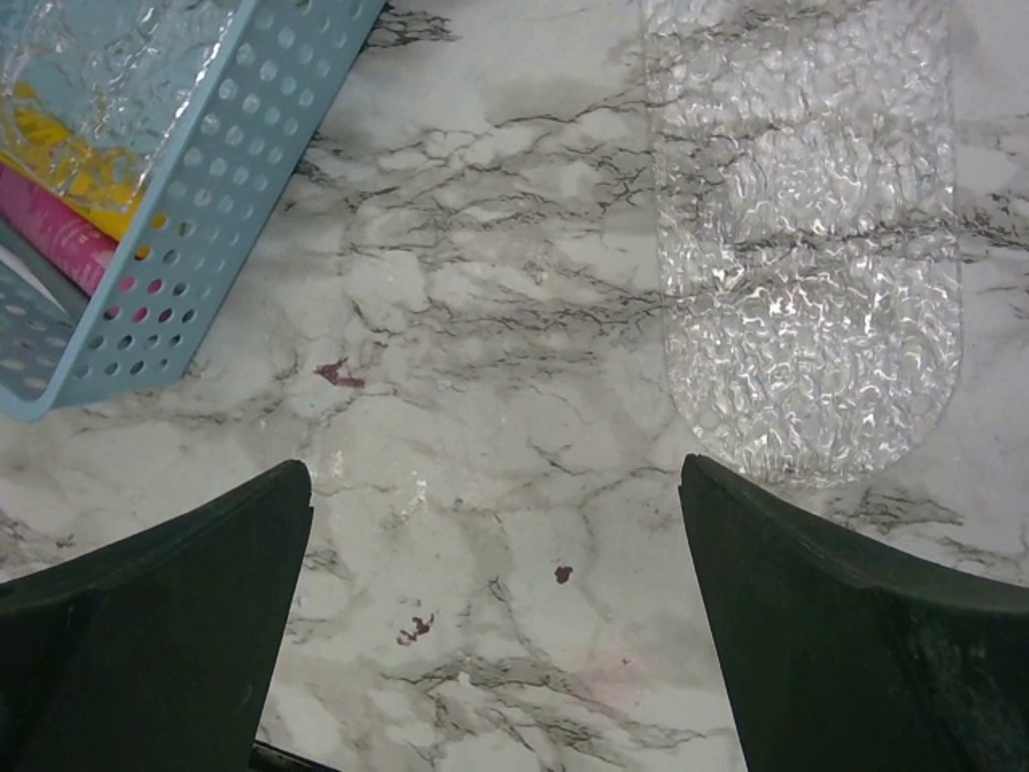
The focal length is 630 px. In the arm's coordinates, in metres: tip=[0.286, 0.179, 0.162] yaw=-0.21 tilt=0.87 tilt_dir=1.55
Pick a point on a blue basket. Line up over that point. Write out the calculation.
Blue basket: pixel (274, 81)
Spot straight below the gripper: (578, 425)
Error right in the image ≈ -0.116 m
Error up in the image ≈ 0.147 m
Image right, in the arm's axes = (cos(yaw), sin(yaw)) = (cos(-0.21), sin(-0.21)) = (0.978, -0.208)
Image up, in the arm's axes = (-sin(yaw), cos(yaw)) = (0.208, 0.978)
Move = error right × image right + error up × image up = -0.116 × (0.978, -0.208) + 0.147 × (0.208, 0.978) = (-0.083, 0.168) m
Target = tip + move = (0.286, 0.179) + (-0.083, 0.168) = (0.203, 0.347) m
Length of the move = √((-0.083)² + 0.168²) = 0.187 m
Lined up already (within 0.02 m)? 0.187 ≥ 0.02, so no
